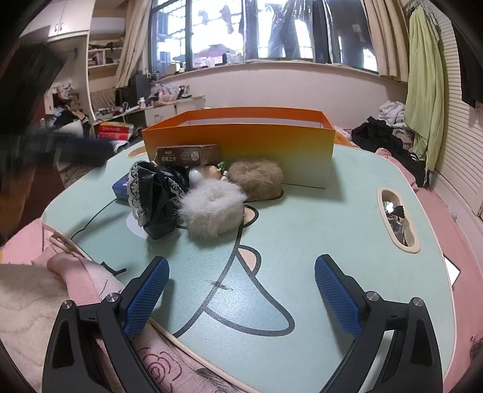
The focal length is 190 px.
<question>I'm wondering whether the tan fuzzy hair scrunchie is less wide than 7 centimetres. Format: JSON</question>
<answer>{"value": true}</answer>
<question>Can you tell how far the brown card box is from the camera, in cm? Format: JSON</question>
<answer>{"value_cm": 18.8}</answer>
<question>So how far away from us is the tan fuzzy hair scrunchie in this picture, in cm? Format: JSON</question>
<answer>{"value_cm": 17.5}</answer>
